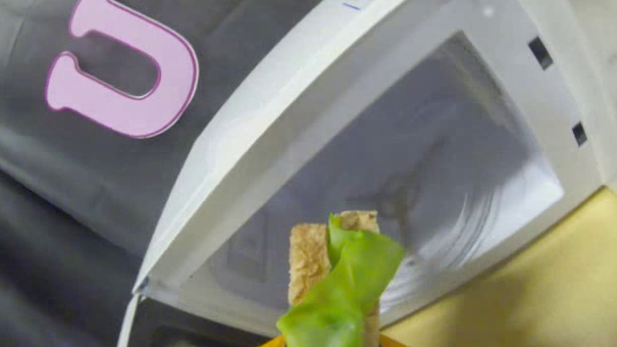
<question>Determine whether the spot at pixel <470, 282> or the spot at pixel <198, 11> is closer to the camera.</question>
<answer>The spot at pixel <470, 282>.</answer>
<question>What's the as-the-crow-flies distance from the spot at pixel <111, 140> to the spot at pixel <200, 27>?</question>
<answer>30.3 cm.</answer>
<question>What's the depth of the spot at pixel <404, 279> in this frame?</question>
<answer>28.1 cm.</answer>
<question>Between the spot at pixel <517, 207> and the spot at pixel <470, 282>, how far is it?</question>
<answer>9.7 cm.</answer>
<question>What depth does the camera see the spot at pixel <111, 140> at?</question>
<answer>54.5 cm.</answer>
<question>Is the spot at pixel <502, 277> less than 10 cm out from the lens?</question>
<answer>No.</answer>
